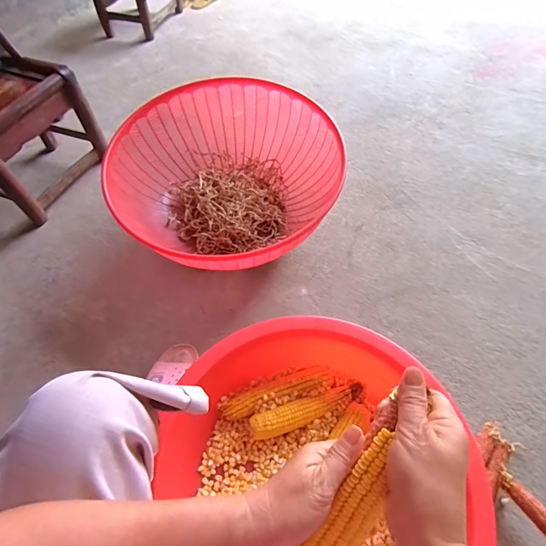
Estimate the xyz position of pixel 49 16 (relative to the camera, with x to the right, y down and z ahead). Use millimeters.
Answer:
(-1203, -1380, 1945)

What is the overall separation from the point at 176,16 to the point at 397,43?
1165 millimetres

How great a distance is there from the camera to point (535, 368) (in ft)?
2.554

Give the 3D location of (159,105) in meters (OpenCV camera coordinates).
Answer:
(-0.316, -0.467, 1.008)

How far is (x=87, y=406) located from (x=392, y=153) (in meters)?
1.169

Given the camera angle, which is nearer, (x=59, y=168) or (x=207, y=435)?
(x=207, y=435)

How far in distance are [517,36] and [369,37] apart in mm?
639

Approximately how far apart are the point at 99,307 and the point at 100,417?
0.629 meters

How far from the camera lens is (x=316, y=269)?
37.52 inches

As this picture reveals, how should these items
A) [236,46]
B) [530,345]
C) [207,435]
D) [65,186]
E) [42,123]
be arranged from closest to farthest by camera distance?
[207,435], [530,345], [42,123], [65,186], [236,46]

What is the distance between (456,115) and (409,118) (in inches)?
6.75

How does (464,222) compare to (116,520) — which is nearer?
(116,520)

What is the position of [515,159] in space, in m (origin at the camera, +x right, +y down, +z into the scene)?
(0.782, -0.365, 1.164)

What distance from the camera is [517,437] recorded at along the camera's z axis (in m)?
0.702

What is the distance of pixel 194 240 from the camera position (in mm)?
984

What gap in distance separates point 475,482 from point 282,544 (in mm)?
409

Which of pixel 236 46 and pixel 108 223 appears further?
pixel 236 46

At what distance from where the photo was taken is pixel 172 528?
26.6 cm

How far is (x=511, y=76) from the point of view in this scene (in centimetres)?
143.7

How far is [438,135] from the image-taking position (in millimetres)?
1251

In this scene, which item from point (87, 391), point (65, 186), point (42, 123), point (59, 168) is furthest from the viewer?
point (59, 168)

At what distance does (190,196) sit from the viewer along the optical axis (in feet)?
3.405

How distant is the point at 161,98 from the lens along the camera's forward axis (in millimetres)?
1014
